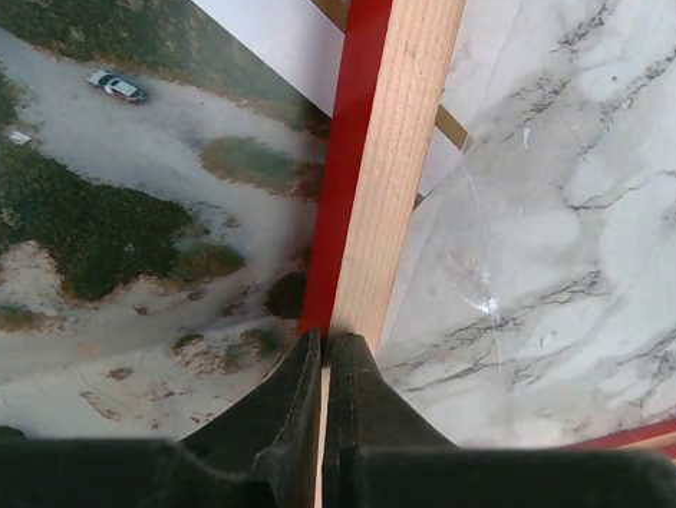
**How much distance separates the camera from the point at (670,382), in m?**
0.282 metres

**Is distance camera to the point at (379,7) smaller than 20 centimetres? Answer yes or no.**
yes

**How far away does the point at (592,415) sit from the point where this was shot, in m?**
0.270 metres

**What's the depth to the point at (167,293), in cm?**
14.3 centimetres

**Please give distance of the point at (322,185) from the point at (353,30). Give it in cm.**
3.7 centimetres

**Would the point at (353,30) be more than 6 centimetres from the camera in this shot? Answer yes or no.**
yes

